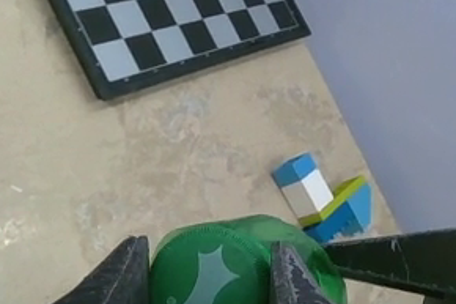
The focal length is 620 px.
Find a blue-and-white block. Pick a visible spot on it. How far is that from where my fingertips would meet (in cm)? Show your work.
Where the fingertips would meet: pixel (208, 254), depth ≈ 14.8 cm
Blue-and-white block: pixel (297, 178), depth ≈ 63.6 cm
Ahead = object depth - fingertip depth = 63.6 - 14.8 = 48.8 cm
Right of the fingertips ≈ 6.5 cm
Down from the fingertips ≈ 0.2 cm
Straight-line distance = sqrt(ahead^2 + right^2 + down^2) = sqrt(48.8^2 + 6.5^2 + 0.2^2) = 49.2 cm
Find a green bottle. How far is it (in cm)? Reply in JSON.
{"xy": [209, 274], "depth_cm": 13.9}
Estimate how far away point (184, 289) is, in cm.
13.8
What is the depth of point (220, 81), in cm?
65.8
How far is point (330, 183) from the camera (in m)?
0.710
